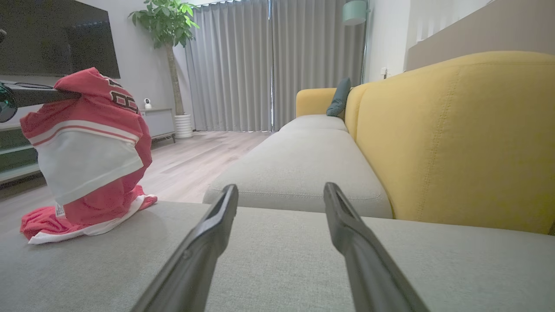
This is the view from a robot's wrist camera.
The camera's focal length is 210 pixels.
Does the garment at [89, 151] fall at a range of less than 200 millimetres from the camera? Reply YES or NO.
NO
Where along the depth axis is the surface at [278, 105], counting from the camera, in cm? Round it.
375 centimetres
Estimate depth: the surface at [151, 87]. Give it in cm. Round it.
305 centimetres
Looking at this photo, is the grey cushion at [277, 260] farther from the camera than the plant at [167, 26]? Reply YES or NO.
NO
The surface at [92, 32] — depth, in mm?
2146 millimetres
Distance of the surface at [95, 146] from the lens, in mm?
317 millimetres
